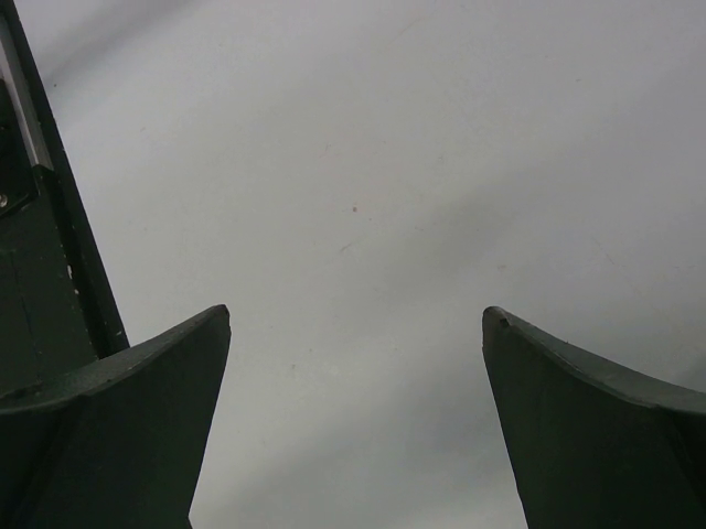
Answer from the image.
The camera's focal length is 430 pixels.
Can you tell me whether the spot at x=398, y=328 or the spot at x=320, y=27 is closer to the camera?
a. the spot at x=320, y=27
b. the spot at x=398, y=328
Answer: b.
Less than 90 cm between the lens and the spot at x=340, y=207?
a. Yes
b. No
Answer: a.
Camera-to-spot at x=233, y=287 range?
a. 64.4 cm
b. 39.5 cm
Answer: b.
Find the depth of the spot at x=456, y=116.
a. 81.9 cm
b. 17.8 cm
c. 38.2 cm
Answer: c.
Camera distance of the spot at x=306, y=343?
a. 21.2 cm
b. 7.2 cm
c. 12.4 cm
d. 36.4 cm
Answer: d.
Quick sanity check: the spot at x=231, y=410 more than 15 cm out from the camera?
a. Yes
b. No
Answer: a.
